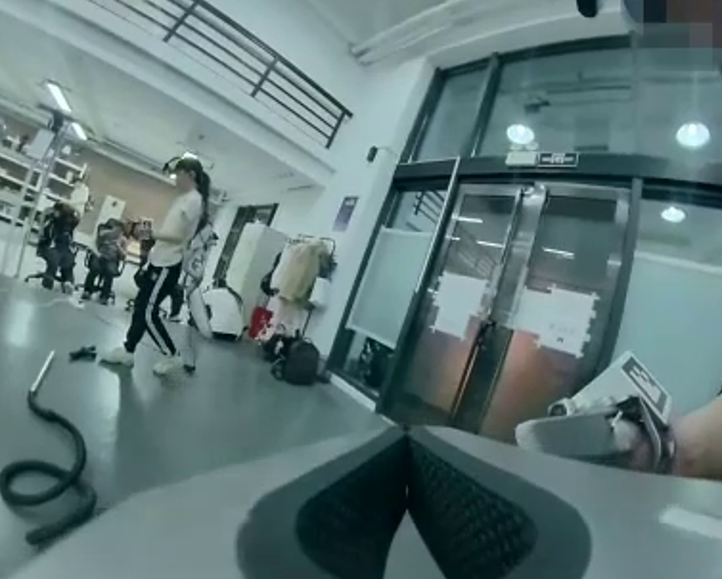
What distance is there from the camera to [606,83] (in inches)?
72.58

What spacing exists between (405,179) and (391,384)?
2.284 metres

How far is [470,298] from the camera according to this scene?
2.342 m

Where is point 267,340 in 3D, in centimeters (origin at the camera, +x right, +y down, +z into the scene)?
(-108.6, 58.1, 329.7)

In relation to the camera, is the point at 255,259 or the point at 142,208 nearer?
the point at 255,259

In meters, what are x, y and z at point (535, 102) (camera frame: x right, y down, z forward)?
(1.779, -2.005, 2.390)

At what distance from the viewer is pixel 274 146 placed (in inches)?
134.05

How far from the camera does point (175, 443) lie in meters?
1.332

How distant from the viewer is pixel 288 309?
10.920ft

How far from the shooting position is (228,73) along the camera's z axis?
296.4 centimetres

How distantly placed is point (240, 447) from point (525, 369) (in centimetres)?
196.1

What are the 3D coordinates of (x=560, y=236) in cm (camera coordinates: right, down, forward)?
(151.4, -41.1, 187.9)

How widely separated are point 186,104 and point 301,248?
2.062 m

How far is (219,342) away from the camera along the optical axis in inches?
129.29

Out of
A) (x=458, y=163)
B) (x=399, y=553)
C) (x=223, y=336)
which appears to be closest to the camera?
(x=399, y=553)

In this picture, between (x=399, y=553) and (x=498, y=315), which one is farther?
(x=498, y=315)

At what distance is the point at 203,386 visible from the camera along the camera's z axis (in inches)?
82.03

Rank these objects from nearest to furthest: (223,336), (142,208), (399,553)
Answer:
(399,553)
(223,336)
(142,208)

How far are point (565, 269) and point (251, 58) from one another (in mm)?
4267

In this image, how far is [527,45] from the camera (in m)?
2.464

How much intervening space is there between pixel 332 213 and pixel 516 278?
2.403m

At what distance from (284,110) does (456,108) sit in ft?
7.409
